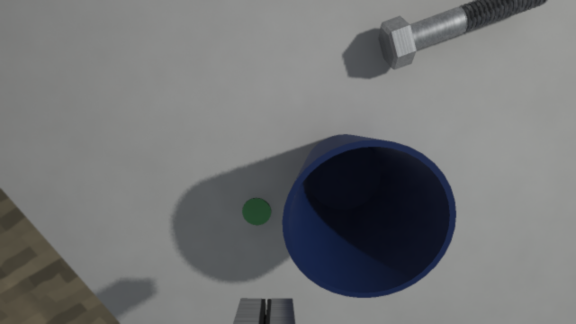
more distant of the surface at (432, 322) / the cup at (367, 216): surface at (432, 322)
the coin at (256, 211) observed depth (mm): 235
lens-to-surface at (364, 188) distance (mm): 227
